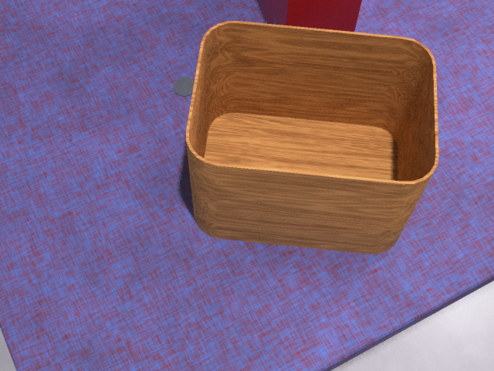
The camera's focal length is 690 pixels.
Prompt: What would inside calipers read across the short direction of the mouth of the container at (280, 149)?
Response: About 14.5 centimetres.

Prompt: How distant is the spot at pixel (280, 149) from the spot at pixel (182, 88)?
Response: About 13.2 centimetres.

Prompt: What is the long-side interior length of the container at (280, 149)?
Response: About 20.2 centimetres.

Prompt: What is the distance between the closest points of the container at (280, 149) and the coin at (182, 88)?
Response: About 4.0 centimetres.

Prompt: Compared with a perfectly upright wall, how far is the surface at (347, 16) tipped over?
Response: About 0 deg.

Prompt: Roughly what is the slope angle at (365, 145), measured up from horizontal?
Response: About 0 deg.

